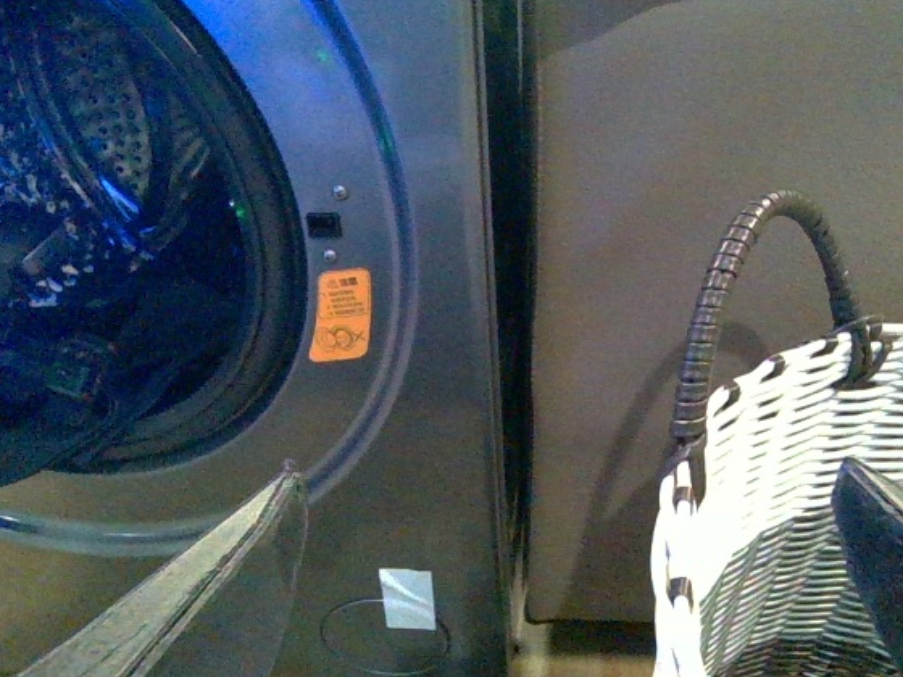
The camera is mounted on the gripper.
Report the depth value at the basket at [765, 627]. 0.404 m.
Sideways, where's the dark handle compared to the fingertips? 0.100 m right.
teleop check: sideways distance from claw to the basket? 0.158 m right.
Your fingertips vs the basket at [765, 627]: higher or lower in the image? Higher.
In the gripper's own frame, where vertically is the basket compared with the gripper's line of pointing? 0.293 m down.
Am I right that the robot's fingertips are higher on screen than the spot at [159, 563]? Yes.
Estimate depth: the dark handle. 0.247 m.
